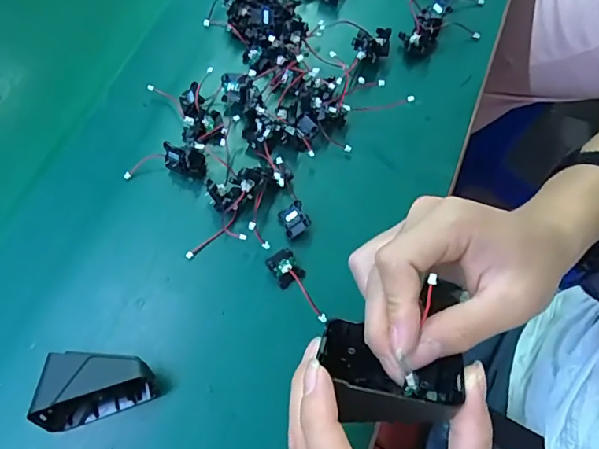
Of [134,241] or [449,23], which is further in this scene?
[449,23]

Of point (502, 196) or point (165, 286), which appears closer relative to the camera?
point (165, 286)

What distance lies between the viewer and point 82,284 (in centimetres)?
34.9

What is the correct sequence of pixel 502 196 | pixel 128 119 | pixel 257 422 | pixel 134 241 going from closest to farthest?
pixel 257 422
pixel 134 241
pixel 128 119
pixel 502 196

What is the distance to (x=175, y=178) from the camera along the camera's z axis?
1.247ft

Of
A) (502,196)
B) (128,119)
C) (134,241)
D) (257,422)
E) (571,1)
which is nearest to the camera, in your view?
(257,422)

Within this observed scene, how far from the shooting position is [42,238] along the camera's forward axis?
14.40 inches

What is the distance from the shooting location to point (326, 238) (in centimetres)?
37.8

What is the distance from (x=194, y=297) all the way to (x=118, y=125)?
6.64 inches

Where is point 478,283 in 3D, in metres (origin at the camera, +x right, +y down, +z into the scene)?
(0.091, 0.030, 0.248)

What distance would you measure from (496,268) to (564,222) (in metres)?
0.07

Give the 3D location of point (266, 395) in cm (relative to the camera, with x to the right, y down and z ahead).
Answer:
(-2.2, 11.6, 33.2)

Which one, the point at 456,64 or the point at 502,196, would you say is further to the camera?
the point at 502,196

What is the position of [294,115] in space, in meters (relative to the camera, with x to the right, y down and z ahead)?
(-0.004, -0.089, 0.399)

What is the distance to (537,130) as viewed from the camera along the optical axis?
3.757ft

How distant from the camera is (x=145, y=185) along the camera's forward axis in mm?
379

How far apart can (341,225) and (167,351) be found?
15.9 cm

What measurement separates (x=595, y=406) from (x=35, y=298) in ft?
1.34

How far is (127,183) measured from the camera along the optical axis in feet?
1.25

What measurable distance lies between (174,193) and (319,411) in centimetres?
22.6

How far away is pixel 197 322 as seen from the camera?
343 mm

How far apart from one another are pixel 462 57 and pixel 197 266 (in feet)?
0.99

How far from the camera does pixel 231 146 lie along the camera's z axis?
412 millimetres
